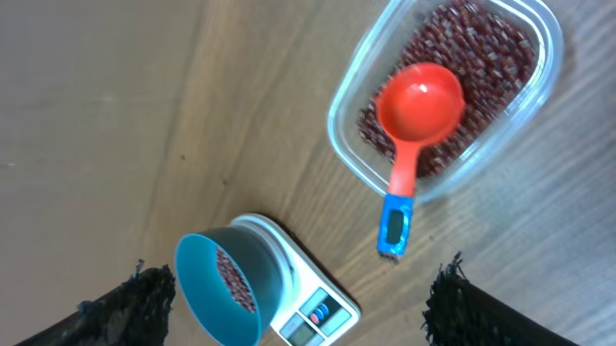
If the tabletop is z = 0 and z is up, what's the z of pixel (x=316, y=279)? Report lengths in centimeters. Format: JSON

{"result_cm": 2.2}

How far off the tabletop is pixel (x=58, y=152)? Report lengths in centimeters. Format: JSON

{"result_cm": 16.4}

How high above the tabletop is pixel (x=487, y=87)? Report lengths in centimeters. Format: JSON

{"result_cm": 3.6}

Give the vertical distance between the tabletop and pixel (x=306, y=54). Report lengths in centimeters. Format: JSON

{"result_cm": 0.0}

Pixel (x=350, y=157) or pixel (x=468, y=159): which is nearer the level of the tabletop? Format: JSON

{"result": "pixel (x=468, y=159)"}

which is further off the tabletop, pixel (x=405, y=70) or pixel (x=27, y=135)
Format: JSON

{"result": "pixel (x=27, y=135)"}

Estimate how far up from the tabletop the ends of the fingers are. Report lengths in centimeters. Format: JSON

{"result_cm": 24.1}

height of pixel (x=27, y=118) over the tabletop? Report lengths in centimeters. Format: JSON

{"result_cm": 19.6}

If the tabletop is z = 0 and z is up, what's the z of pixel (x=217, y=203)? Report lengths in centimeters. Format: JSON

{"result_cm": 0.0}

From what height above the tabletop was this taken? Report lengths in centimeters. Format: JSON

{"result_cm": 30.6}

